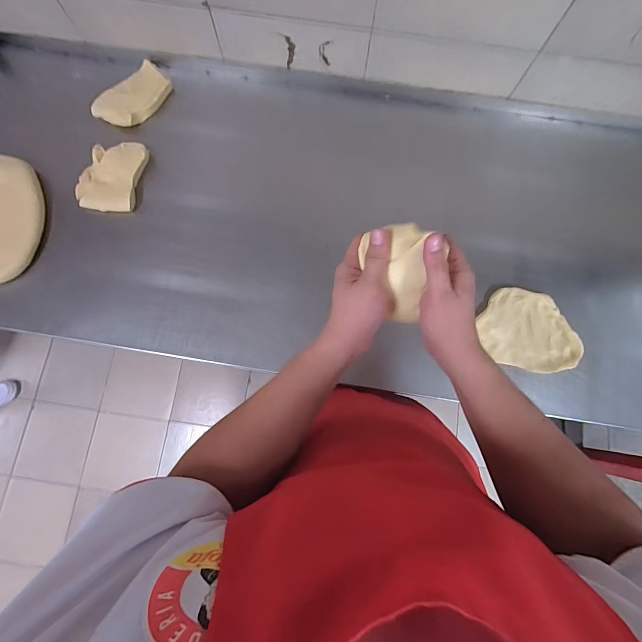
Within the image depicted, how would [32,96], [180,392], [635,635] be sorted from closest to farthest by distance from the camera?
[635,635] → [32,96] → [180,392]

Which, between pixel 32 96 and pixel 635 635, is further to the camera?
pixel 32 96

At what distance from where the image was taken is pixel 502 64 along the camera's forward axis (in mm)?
626

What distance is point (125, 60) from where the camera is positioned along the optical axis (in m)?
0.73

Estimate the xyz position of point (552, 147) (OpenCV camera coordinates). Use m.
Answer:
(0.482, -0.363, 0.683)

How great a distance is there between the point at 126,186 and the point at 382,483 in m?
0.69

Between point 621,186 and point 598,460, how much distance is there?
1035mm

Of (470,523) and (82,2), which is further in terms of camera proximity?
(82,2)

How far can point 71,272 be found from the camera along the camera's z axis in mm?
633

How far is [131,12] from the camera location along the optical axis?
64.6 centimetres

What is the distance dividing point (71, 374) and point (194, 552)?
1.60m

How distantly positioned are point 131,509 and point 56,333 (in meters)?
0.50

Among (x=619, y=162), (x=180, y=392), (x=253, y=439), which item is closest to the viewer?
(x=253, y=439)

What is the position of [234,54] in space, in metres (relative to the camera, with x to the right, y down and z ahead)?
(-0.178, -0.553, 0.679)

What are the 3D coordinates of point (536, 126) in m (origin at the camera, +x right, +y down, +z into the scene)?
(0.453, -0.409, 0.688)

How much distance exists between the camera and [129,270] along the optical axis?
2.097ft

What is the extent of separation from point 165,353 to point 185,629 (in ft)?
1.69

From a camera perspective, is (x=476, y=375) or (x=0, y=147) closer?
(x=476, y=375)

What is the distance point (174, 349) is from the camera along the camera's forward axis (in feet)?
1.98

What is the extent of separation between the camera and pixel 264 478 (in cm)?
30.7

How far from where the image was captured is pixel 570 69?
2.006 feet

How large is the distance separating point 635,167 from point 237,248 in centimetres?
83.4

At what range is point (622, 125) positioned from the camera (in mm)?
693
